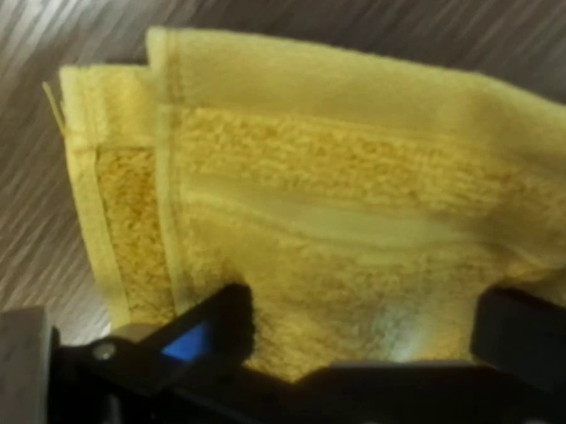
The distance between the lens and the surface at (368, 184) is 5.0 inches.
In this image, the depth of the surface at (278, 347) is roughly 5.8 inches.
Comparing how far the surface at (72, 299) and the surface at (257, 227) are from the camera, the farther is the surface at (72, 299).
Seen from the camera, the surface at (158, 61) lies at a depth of 4.6 inches.
